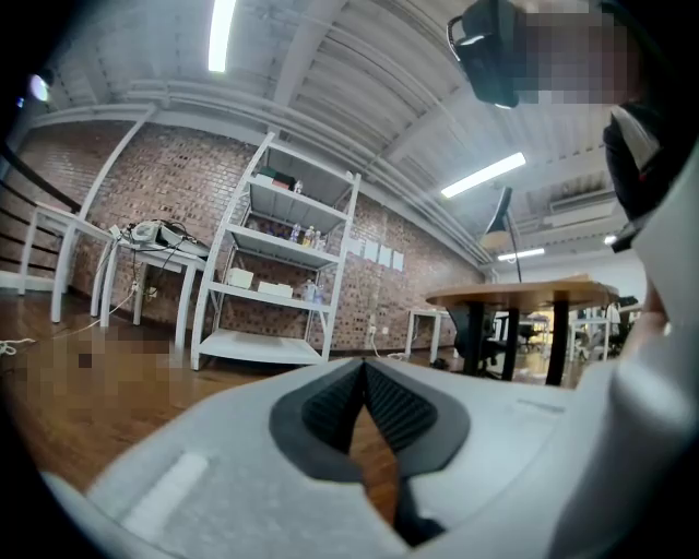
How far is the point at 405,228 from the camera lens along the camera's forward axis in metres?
2.632

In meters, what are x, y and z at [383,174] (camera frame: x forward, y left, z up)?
(2.017, -0.428, 1.418)

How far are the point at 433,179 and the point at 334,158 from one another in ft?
5.248

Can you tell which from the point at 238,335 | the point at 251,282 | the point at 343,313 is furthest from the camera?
the point at 343,313

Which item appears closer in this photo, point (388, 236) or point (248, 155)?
point (248, 155)

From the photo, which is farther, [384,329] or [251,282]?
[384,329]

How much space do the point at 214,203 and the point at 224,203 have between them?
105mm

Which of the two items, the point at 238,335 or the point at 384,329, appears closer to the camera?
the point at 238,335

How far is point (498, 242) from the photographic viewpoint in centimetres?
61.8

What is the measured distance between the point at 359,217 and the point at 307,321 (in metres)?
1.505

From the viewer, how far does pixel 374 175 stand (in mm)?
2069

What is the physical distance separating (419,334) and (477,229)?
9.437ft

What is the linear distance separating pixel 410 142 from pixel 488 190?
1.743 meters

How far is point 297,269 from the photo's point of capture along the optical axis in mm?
1722

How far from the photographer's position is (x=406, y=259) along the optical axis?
2.569 meters

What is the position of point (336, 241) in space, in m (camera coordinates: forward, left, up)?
(2.002, 0.193, 0.445)

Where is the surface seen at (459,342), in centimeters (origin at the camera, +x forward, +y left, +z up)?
(141.2, -106.0, -64.4)

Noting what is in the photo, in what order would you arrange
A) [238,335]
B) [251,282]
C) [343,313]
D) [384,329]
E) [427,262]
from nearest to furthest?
[238,335] → [251,282] → [343,313] → [384,329] → [427,262]

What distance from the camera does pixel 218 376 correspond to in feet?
2.592

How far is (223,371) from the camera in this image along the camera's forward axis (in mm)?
855

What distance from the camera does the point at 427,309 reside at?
2.730m

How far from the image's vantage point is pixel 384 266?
7.633 feet

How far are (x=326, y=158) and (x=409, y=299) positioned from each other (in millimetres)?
2486
